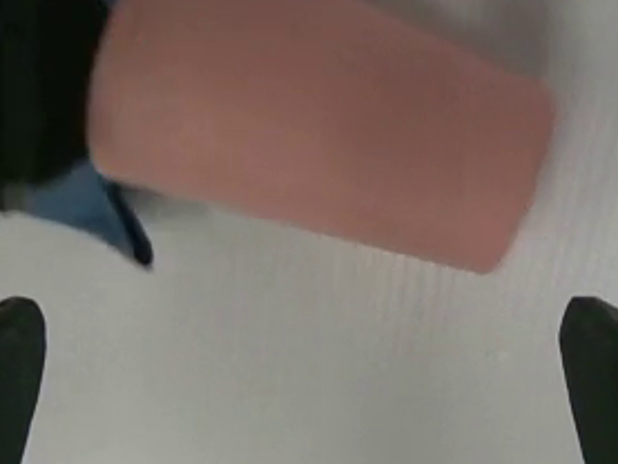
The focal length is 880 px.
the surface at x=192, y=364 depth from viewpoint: 14.3 inches
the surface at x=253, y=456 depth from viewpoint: 14.5 inches
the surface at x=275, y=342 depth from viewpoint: 13.7 inches
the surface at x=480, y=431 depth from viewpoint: 13.1 inches
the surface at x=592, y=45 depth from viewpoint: 11.1 inches
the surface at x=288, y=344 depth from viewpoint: 13.7 inches
